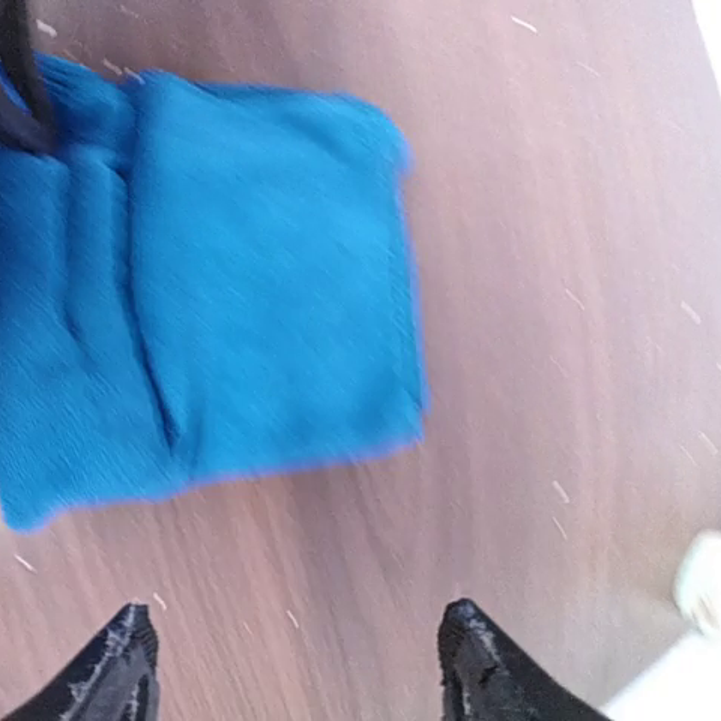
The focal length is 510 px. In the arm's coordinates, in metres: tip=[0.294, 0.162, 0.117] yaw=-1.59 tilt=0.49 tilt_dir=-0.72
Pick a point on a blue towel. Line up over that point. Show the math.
Blue towel: at (191, 292)
Going straight down, the gripper lands at: (209, 486)
Gap right in the picture ≈ -0.007 m
Gap up in the picture ≈ 0.074 m
Picture right, in the arm's axes = (cos(yaw), sin(yaw)) = (cos(-1.59), sin(-1.59)) = (-0.019, -1.000)
Picture up, in the arm's axes = (-sin(yaw), cos(yaw)) = (1.000, -0.019)
Move = gap right × picture right + gap up × picture up = -0.007 × (-0.019, -1.000) + 0.074 × (1.000, -0.019) = (0.074, 0.006) m
Target = tip + move = (0.294, 0.162) + (0.074, 0.006) = (0.368, 0.168) m
Length of the move = √(0.074² + 0.006²) = 0.074 m
Lined up already (within 0.02 m)? 0.074 ≥ 0.02, so no
